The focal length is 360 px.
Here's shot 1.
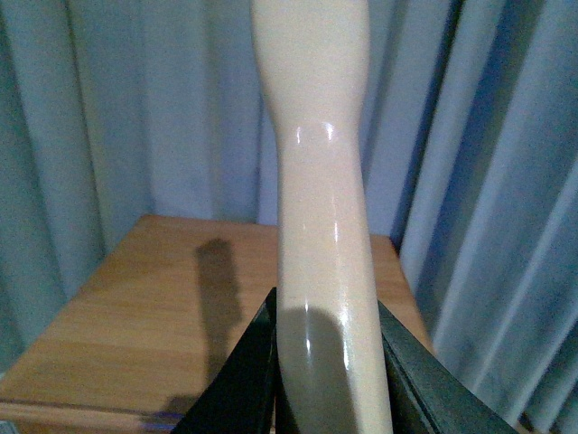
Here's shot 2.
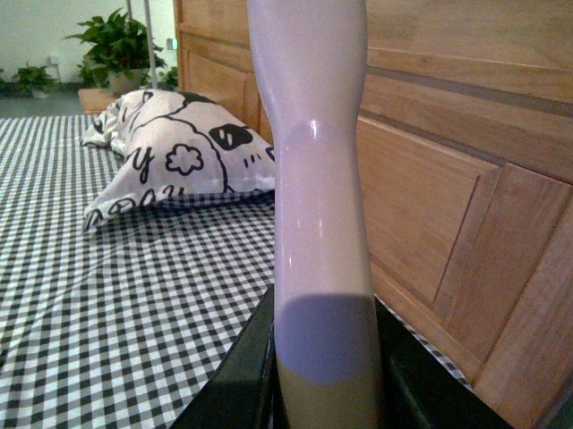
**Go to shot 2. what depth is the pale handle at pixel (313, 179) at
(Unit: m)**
0.088 metres

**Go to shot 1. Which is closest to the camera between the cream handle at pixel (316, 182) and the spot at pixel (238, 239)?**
the cream handle at pixel (316, 182)

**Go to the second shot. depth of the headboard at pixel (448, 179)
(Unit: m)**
0.433 metres

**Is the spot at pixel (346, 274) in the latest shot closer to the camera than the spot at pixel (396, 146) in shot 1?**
yes

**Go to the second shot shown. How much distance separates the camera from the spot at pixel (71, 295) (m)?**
0.488 metres

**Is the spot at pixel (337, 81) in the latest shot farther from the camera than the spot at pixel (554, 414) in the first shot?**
no

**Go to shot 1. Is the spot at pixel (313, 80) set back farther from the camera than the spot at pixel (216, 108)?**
no

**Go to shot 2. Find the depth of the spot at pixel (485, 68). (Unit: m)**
0.371 metres

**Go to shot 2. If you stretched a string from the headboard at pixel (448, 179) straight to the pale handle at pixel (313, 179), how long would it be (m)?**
0.396 metres

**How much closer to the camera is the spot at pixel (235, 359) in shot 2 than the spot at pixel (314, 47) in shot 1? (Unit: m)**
0.031 metres

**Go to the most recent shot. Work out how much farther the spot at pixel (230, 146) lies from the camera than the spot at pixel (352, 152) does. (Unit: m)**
0.620 metres

